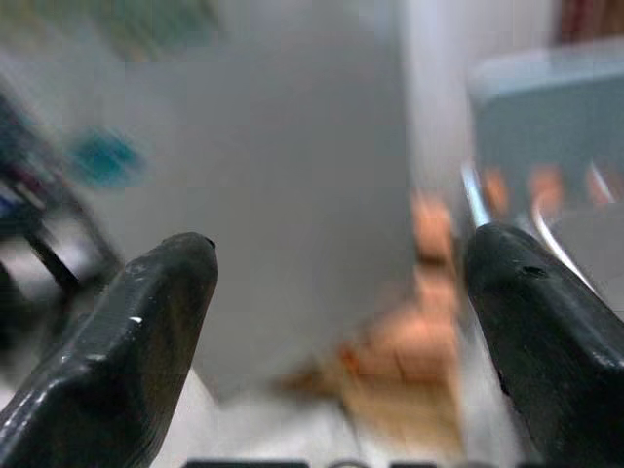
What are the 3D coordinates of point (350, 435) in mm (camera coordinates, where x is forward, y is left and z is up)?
(837, -74, -431)

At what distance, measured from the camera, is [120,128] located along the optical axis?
1.270 ft

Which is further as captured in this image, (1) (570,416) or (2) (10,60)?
(2) (10,60)

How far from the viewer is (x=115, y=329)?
0.060m

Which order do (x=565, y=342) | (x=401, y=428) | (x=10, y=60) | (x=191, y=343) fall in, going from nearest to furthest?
(x=565, y=342)
(x=191, y=343)
(x=10, y=60)
(x=401, y=428)

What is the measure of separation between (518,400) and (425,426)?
2.735 feet

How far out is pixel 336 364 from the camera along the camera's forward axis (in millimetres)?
941

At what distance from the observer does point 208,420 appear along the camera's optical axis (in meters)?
0.929

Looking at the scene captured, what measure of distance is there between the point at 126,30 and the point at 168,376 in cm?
36.9

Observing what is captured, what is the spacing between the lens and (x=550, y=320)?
2.56 inches

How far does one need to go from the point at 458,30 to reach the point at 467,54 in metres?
0.053

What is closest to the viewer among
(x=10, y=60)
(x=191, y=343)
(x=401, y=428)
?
(x=191, y=343)

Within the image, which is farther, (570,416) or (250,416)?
(250,416)

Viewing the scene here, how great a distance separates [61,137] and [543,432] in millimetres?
425

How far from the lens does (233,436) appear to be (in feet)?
2.893

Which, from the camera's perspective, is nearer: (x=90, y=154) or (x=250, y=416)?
(x=90, y=154)

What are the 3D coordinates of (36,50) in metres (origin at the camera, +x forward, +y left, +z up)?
(0.327, 0.231, 0.151)

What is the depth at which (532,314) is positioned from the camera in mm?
70

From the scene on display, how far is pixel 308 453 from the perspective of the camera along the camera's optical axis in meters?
0.820

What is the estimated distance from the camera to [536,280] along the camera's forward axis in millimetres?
70

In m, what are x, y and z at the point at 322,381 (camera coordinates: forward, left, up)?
(0.927, -0.016, -0.350)

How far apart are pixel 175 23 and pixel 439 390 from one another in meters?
0.794

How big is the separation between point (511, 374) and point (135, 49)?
0.396 m
